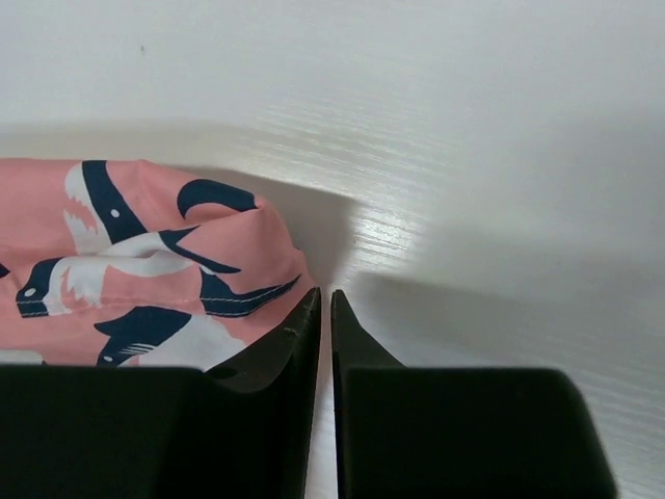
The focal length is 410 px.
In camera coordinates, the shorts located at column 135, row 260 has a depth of 0.15 meters.
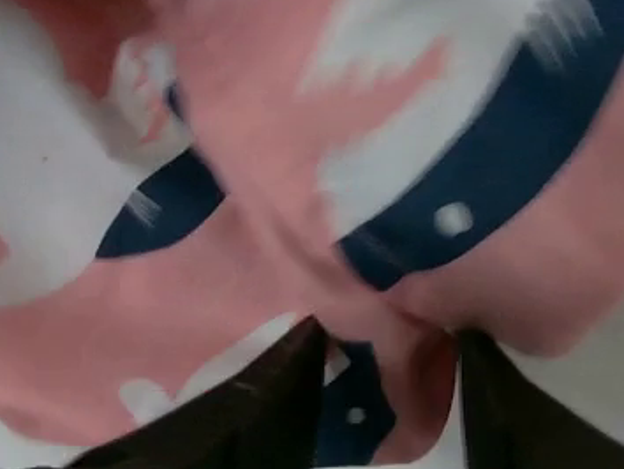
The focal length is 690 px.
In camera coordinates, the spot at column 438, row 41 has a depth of 0.13 meters.
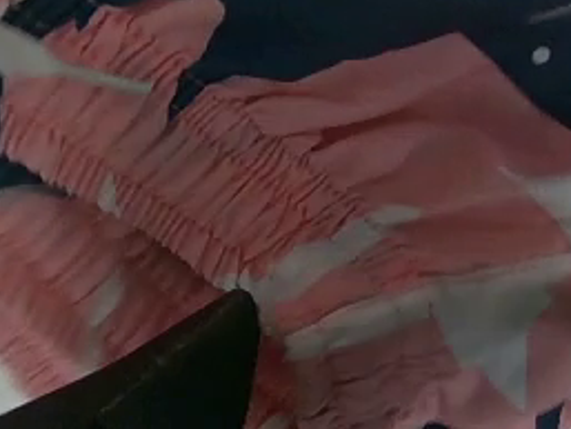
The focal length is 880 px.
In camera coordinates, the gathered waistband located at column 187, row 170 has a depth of 0.15 meters.
